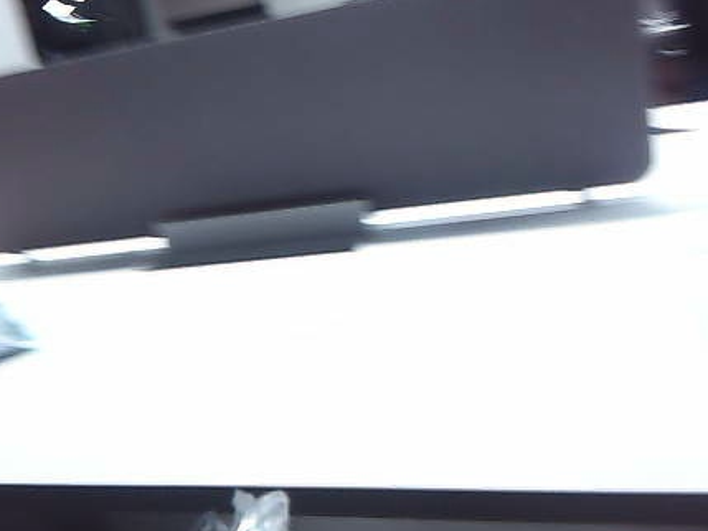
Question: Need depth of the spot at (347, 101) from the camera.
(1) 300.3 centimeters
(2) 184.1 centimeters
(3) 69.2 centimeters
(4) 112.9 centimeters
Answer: (4)

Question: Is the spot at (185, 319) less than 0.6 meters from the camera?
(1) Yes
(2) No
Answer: (2)

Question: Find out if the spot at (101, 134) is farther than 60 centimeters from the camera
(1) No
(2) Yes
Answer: (2)

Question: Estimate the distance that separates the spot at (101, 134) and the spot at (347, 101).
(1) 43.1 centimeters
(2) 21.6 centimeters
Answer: (1)

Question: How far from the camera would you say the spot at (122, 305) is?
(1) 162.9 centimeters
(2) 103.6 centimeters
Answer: (2)

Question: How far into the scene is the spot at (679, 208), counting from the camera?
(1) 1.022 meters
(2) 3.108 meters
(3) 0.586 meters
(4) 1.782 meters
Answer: (1)

